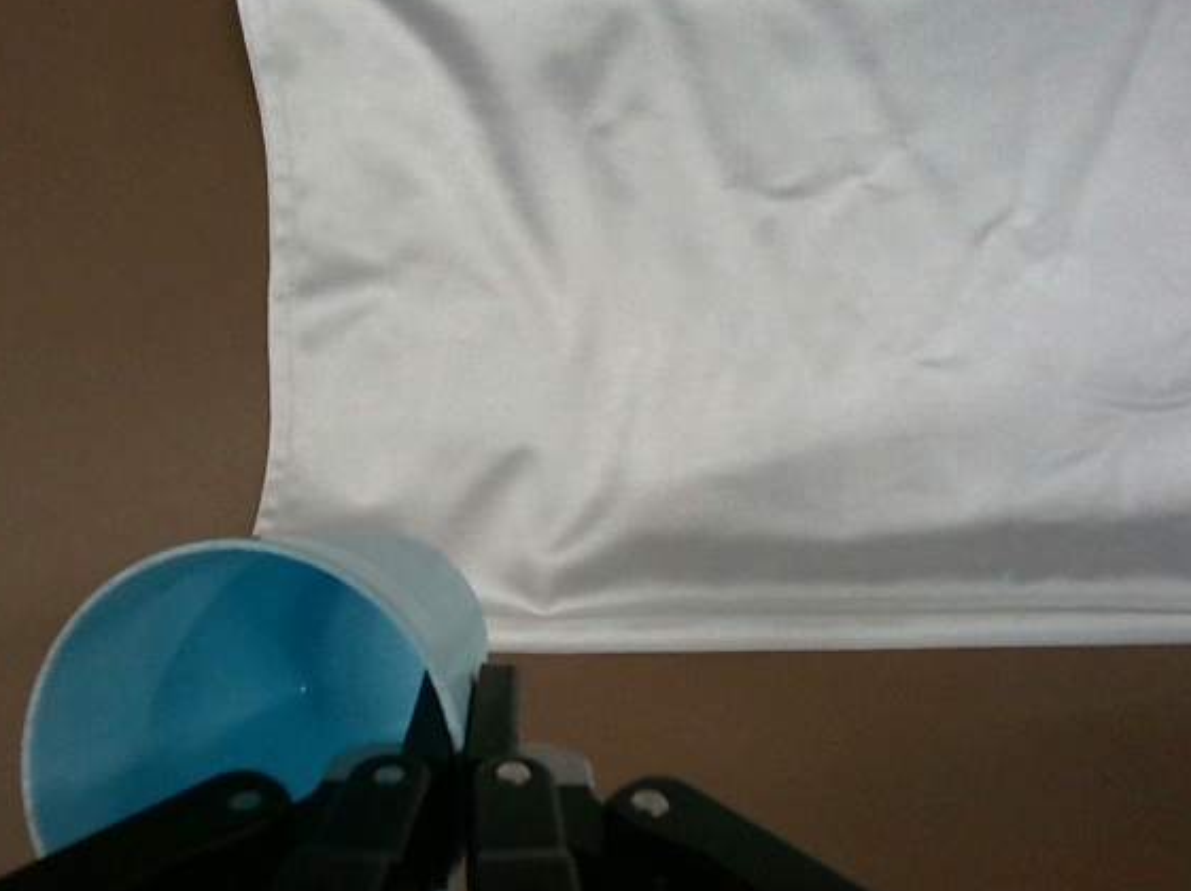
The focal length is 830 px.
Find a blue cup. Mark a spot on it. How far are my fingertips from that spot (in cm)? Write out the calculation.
Where the fingertips would meet: pixel (470, 735), depth ≈ 16.4 cm
Blue cup: pixel (230, 654), depth ≈ 18.5 cm
Ahead = object depth − fingertip depth = 18.5 − 16.4 = 2.1 cm
Right of the fingertips ≈ -5.6 cm
Down from the fingertips ≈ -1.0 cm
Straight-line distance = √(ahead² + right² + down²) = √(2.1² + (-5.6)² + (-1.0)²) = 6.1 cm
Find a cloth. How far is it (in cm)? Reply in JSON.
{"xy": [735, 255], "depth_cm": 38.1}
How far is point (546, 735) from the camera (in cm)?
38.5
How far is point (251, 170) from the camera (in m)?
0.409
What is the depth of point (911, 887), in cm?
36.6
